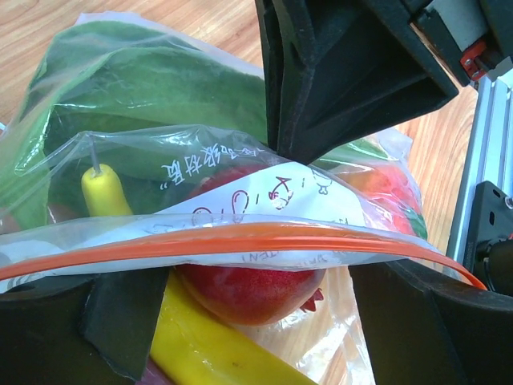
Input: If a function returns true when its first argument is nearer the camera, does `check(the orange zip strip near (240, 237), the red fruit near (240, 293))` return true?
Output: yes
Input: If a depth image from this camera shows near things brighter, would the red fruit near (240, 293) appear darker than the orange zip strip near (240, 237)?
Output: yes
